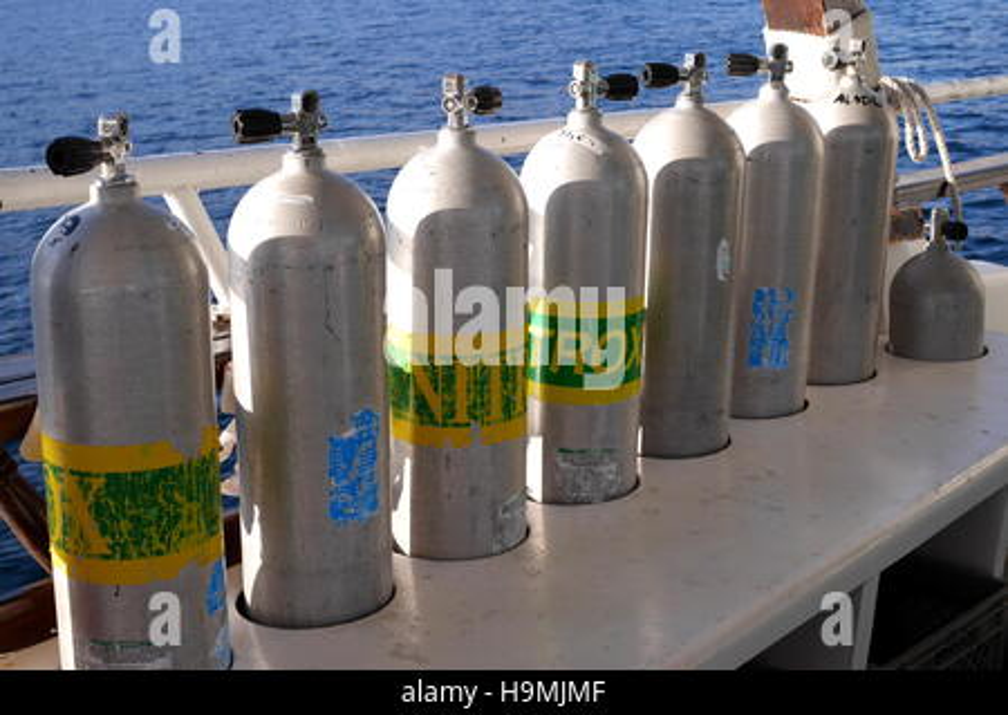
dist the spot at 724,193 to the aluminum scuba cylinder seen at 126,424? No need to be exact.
approx. 100 centimeters

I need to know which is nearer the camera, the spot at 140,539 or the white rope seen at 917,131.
the spot at 140,539

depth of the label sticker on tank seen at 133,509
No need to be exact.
approx. 195 centimeters

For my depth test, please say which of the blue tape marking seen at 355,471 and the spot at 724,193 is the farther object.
the spot at 724,193

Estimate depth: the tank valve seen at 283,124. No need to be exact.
approx. 208 centimeters

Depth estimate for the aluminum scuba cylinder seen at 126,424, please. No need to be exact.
approx. 193 centimeters

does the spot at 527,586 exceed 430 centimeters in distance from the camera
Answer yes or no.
no

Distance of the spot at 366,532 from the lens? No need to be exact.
approx. 217 centimeters

